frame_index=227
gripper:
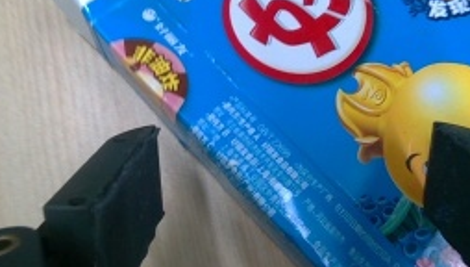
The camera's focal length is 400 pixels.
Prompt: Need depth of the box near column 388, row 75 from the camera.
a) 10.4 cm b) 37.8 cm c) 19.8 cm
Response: a

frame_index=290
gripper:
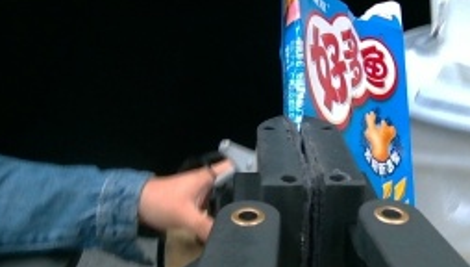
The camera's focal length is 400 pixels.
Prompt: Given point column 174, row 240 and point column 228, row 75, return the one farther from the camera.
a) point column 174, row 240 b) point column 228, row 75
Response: b

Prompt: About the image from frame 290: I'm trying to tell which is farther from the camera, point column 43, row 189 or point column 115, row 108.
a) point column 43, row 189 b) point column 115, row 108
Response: b

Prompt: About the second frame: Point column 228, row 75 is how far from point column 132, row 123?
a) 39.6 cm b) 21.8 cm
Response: a

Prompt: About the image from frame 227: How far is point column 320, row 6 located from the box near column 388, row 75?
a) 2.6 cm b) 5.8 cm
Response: a

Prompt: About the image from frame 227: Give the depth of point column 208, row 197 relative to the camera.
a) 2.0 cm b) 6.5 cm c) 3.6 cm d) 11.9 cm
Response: d

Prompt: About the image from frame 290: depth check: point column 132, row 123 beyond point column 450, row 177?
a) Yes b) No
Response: a

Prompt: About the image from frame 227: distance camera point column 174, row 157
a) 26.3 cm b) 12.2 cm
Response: b

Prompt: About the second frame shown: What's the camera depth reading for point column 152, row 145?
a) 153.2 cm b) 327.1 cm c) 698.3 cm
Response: a

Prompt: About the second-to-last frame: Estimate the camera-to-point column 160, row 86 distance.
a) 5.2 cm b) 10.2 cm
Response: b

